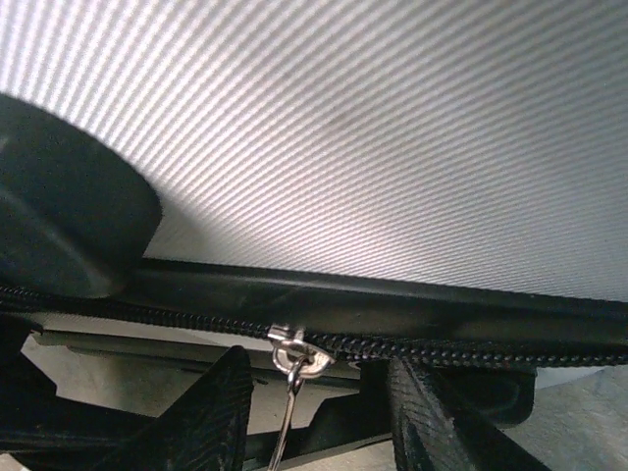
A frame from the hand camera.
### How much distance separates the camera from the spot at pixel (326, 294)?
2.6 inches

### Is the camera more than 2 inches away from the spot at pixel (338, 287)? Yes or no?
yes

### How far would I have to move to get from the spot at pixel (66, 136) to the spot at pixel (386, 253) in a straight line?
1.7 inches

